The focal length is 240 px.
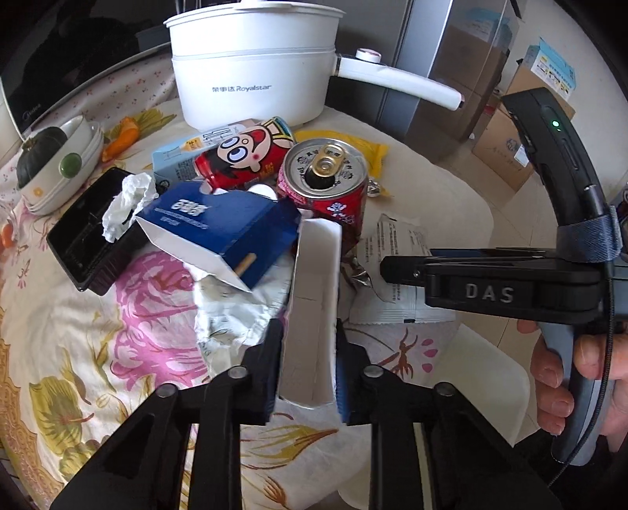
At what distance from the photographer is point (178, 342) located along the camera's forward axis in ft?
0.476

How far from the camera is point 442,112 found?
0.445 meters

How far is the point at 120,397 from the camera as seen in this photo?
0.120 meters

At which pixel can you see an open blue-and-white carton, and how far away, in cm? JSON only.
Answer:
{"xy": [225, 225], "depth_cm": 11.0}

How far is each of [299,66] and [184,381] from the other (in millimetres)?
310

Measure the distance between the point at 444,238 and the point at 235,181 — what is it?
0.666 feet

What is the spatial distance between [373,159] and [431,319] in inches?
7.09

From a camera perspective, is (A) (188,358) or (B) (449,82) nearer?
(A) (188,358)

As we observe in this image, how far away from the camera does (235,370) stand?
0.250ft

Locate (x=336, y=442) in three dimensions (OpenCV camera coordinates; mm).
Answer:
(19, 111, 121)

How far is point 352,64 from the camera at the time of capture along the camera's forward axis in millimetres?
235

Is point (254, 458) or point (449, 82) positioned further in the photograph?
point (449, 82)

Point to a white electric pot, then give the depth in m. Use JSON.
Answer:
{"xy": [255, 66], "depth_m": 0.180}

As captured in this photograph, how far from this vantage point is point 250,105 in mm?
222

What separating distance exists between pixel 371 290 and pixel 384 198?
0.108 meters

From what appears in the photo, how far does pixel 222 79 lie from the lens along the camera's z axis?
0.188 meters

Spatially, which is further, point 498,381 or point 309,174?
point 498,381

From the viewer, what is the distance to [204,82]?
0.191 metres

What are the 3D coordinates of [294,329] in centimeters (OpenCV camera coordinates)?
(-0.5, 2.8, 10.3)

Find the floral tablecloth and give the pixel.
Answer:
(79, 333)
